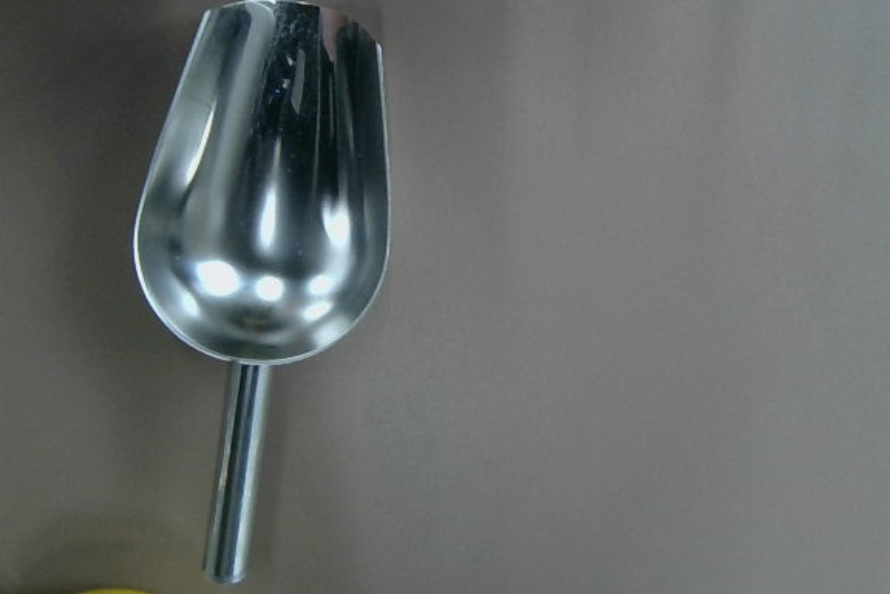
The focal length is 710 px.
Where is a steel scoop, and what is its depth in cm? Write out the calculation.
Location: (263, 228)
Edge pixels: (135, 260), (358, 316)
Apparent span = √((358 − 135)² + (316 − 260)²) = 230 px
Real span ≈ 8.8 cm
Distance = focal length × real span ÷ apparent span = 710 × 8.8 ÷ 230 = 27.2 cm
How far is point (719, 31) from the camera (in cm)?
32.8
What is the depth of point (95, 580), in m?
0.347
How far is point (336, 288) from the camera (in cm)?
29.6
